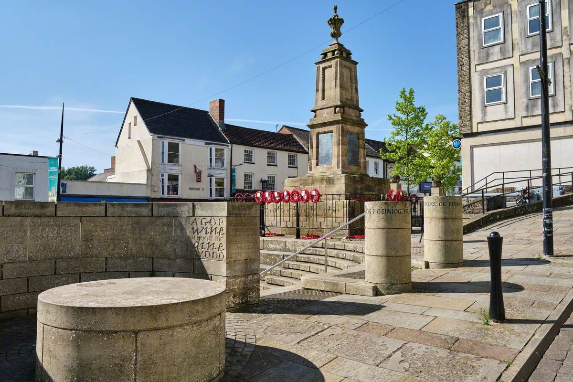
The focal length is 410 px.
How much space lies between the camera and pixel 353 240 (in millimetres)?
13258

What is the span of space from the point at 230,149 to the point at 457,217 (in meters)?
31.5

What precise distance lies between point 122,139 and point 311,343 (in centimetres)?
3804

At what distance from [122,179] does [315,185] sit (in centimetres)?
2723

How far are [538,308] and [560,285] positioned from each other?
1769 mm

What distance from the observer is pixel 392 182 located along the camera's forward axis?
17.4m

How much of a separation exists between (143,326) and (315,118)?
45.7ft

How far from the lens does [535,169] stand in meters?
22.8

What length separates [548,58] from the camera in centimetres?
2394

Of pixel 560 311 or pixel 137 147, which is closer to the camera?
pixel 560 311

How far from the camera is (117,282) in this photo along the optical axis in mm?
4363

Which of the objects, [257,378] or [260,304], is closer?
[257,378]

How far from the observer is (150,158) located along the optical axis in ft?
112

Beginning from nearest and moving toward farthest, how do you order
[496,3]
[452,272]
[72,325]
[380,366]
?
[72,325]
[380,366]
[452,272]
[496,3]

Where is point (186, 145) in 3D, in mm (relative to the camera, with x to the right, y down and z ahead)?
(-8796, -4010, 36031)

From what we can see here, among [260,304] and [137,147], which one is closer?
[260,304]

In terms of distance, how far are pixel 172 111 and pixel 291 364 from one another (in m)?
36.6

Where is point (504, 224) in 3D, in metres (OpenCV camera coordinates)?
(8.75, 1.35, 16.41)

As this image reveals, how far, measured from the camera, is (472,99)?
2597cm

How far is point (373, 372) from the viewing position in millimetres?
3742

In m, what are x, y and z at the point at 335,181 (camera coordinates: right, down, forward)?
(1.84, -0.35, 15.27)

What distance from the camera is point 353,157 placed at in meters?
16.1

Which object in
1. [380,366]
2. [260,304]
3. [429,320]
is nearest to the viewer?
[380,366]
